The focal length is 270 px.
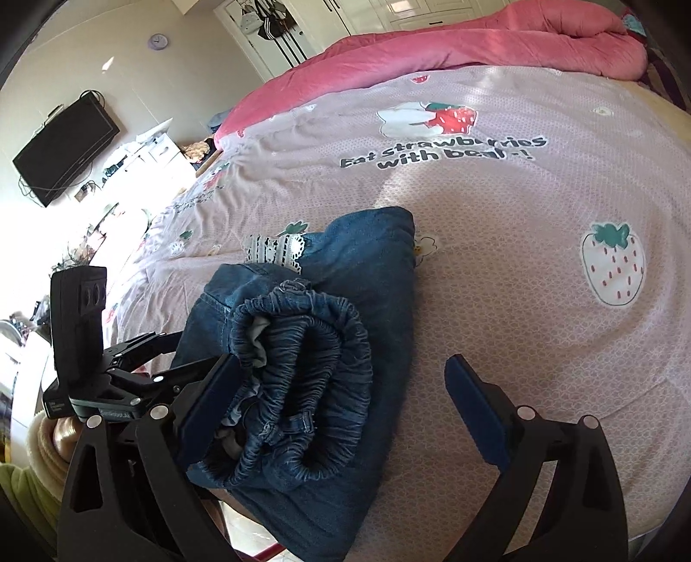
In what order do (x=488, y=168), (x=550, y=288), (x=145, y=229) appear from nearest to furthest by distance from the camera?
(x=550, y=288)
(x=488, y=168)
(x=145, y=229)

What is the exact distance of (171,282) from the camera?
36.6 centimetres

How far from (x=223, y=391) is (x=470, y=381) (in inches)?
3.66

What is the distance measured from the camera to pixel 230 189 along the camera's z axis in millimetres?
480

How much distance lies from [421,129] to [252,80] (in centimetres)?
340.5

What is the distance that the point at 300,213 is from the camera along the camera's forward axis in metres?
0.303

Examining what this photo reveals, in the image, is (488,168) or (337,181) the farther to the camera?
(337,181)

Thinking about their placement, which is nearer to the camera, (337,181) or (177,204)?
(337,181)

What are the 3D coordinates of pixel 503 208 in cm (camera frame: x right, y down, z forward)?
(12.7, -6.1, 17.5)

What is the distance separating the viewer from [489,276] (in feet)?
0.490

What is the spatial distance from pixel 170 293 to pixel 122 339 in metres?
0.162

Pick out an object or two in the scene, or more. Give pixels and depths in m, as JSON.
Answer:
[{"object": "bunched waistband", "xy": [302, 380], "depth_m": 0.117}]

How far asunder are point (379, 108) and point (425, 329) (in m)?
0.415

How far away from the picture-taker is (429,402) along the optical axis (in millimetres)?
125

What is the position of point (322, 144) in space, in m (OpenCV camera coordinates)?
(-0.034, -0.235, 0.400)

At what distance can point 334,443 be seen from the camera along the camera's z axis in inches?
4.27

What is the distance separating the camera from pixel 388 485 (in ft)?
0.355

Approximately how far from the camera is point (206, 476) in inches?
4.20
